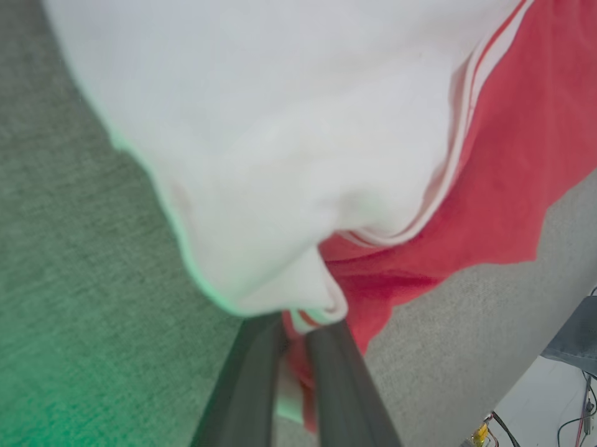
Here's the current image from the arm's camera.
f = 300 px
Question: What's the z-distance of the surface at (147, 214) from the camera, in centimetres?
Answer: 7.4 centimetres

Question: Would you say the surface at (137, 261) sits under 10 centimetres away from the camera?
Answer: yes

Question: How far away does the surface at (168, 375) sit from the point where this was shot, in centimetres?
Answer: 8.0 centimetres

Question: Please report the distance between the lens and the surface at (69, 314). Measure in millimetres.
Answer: 67 millimetres

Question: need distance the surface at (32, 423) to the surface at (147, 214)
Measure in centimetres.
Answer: 5.5 centimetres

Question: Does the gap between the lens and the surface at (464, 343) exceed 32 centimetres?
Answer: no

